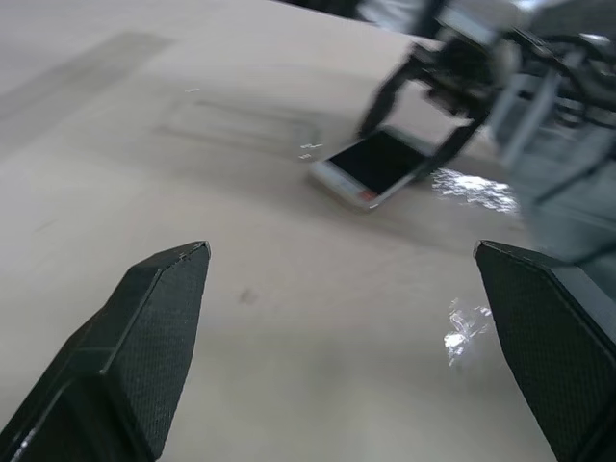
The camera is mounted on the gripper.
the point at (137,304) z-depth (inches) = 2.6
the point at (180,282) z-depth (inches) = 3.2
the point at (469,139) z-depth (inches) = 12.0
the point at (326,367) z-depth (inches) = 6.9
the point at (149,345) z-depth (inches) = 2.6
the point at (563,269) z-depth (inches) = 2.9
